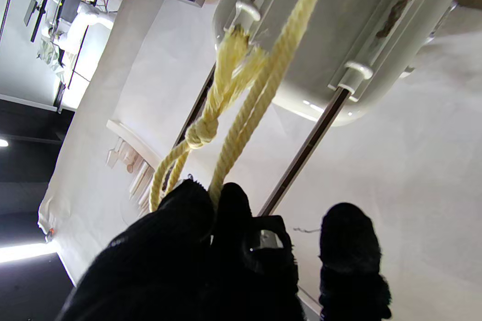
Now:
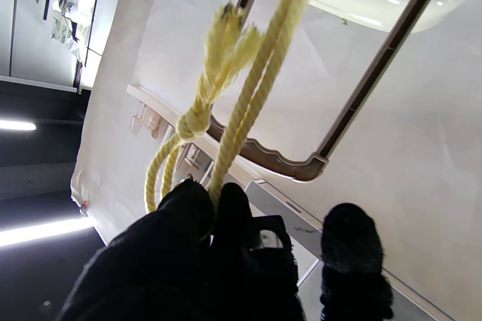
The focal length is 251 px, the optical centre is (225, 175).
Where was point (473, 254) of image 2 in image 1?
[398, 299]
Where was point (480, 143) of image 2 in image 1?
[402, 203]
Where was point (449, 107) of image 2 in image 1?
[379, 171]
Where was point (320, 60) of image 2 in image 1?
[281, 119]
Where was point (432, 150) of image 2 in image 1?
[366, 206]
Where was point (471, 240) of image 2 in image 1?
[396, 287]
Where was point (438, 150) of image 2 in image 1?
[371, 206]
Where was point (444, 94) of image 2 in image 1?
[375, 160]
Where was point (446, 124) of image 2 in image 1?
[377, 185]
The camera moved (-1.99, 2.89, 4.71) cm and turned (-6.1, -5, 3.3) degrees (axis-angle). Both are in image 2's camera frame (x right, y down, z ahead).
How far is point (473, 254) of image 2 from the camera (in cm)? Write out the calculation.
Same point in image 1: (398, 299)
Lens distortion: too large to triangulate
Estimated depth ≈ 31.9 cm
